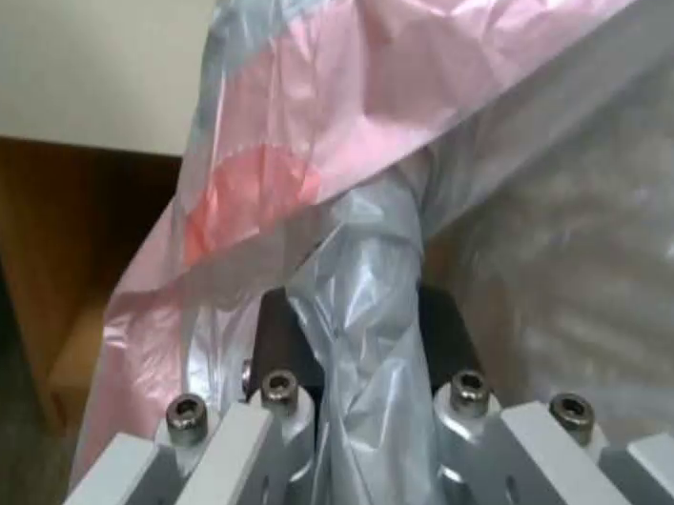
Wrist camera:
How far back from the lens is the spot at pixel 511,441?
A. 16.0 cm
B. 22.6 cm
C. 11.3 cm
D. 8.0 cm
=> D. 8.0 cm
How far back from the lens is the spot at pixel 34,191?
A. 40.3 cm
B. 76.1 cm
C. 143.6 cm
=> A. 40.3 cm
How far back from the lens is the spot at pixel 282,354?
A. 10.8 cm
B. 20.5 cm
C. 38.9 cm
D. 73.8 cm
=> A. 10.8 cm
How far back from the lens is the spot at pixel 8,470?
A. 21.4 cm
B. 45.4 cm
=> B. 45.4 cm
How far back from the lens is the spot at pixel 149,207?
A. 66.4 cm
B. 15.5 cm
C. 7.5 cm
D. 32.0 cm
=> A. 66.4 cm
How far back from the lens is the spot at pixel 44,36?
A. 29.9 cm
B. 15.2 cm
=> A. 29.9 cm
